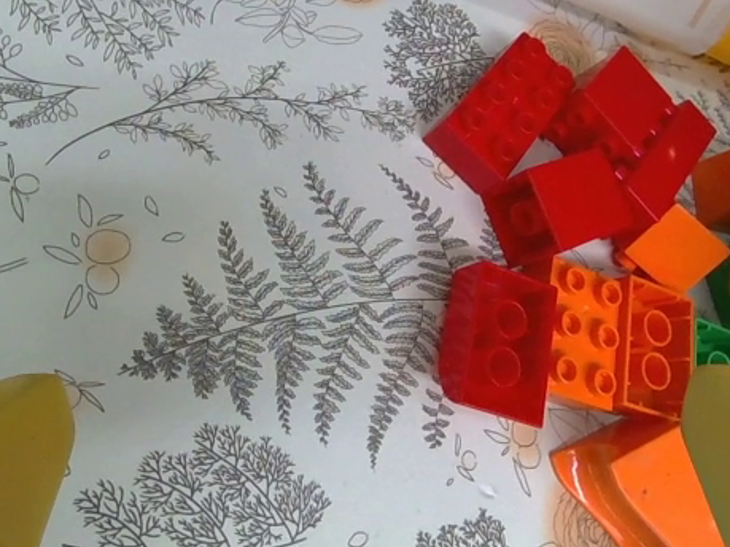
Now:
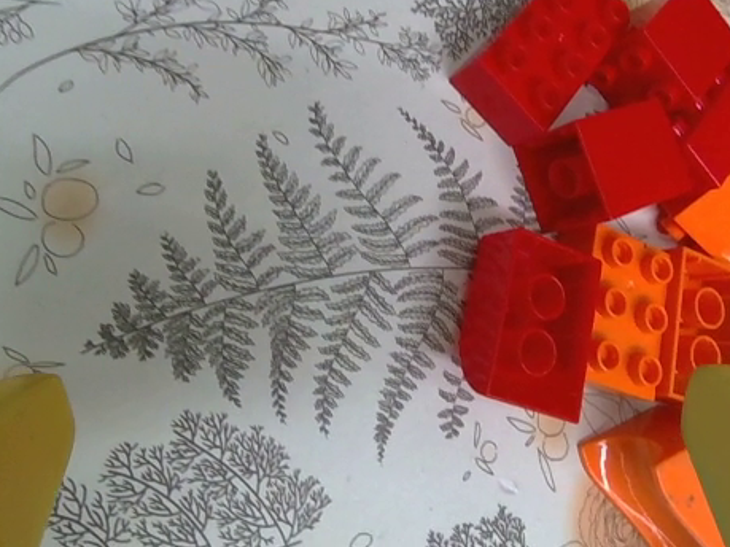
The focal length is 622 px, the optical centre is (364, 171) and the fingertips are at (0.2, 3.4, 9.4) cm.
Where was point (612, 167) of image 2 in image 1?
[562, 207]
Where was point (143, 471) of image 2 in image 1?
[170, 475]
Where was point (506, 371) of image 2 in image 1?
[477, 383]
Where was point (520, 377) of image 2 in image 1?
[490, 389]
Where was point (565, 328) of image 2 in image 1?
[528, 346]
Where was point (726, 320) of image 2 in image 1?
[672, 338]
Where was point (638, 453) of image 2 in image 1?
[601, 459]
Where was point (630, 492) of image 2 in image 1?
[600, 497]
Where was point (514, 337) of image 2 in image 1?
[483, 355]
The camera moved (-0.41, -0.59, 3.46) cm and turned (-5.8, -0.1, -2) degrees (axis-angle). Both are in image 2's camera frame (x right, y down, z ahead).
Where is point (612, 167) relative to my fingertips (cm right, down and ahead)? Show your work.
Match in image 1: (562, 207)
Lens distortion: small
With the camera's turn undone = (562, 207) rotated by (5.8, 0.1, 2) degrees = (563, 151)
Disparity in x = 563 − 612 = -49 px
Pixels from centre = 563 − 364 = 199 px
Depth = (focal length × move right − pixels from centre × move ahead) ÷ disparity = (622 × (-0.41) − 199 × 3.46) ÷ (-49) = (-255.02 − 688.54) ÷ (-49) = -943.56 ÷ (-49) = 19.3 cm
Right of the camera = (x − centre x) × depth ÷ focal length = (612 − 364) × 19.3 ÷ 622 = 7.7 cm
Down from the camera = (y − centre y) × depth ÷ focal length = (167 − 171) × 19.3 ÷ 622 = -0.1 cm
From the fingertips = (right, down, depth) − fingertips = (7.7, -0.1, 19.3) − (0.2, 3.4, 9.4) = (7.5, -3.5, 9.9) cm
Between the fingers? no
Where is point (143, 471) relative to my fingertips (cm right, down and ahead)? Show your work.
Match in image 1: (170, 475)
Lens distortion: small
With the camera's turn undone = (170, 475) rotated by (5.8, 0.1, 2) degrees = (170, 394)
Disparity in y = 394 − 471 = -77 px
Pixels from centre = 394 − 171 = 223 px
Depth = (focal length × move down − pixels from centre × move ahead) ÷ disparity = (622 × (-0.59) − 223 × 3.46) ÷ (-77) = (-366.98 − 771.58) ÷ (-77) = -1138.56 ÷ (-77) = 14.8 cm
Right of the camera = (x − centre x) × depth ÷ focal length = (143 − 364) × 14.8 ÷ 622 = -5.3 cm
Down from the camera = (y − centre y) × depth ÷ focal length = (471 − 171) × 14.8 ÷ 622 = 7.1 cm
From the fingertips = (right, down, depth) − fingertips = (-5.3, 7.1, 14.8) − (0.2, 3.4, 9.4) = (-5.5, 3.7, 5.4) cm
Between the fingers? no
